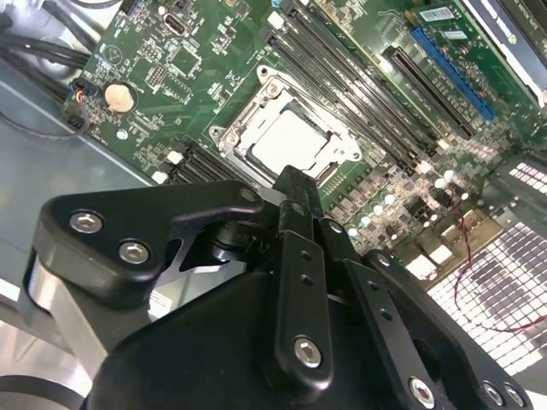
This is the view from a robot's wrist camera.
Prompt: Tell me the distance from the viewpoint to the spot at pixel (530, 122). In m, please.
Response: 0.204 metres

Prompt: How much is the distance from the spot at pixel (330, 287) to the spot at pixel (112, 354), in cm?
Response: 6.5 centimetres

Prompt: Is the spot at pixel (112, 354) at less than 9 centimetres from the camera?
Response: yep

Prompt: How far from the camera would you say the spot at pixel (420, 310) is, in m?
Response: 0.099 metres

